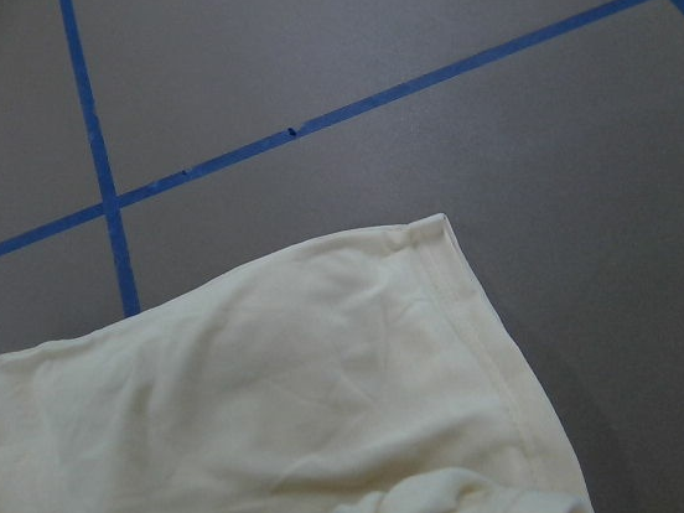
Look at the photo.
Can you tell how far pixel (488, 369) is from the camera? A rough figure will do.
approx. 29 cm
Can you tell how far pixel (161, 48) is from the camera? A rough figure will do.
approx. 42 cm
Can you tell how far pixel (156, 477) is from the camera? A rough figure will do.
approx. 29 cm
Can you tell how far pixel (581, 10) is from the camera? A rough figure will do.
approx. 38 cm
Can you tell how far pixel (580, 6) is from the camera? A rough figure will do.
approx. 39 cm
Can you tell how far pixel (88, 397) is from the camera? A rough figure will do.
approx. 30 cm
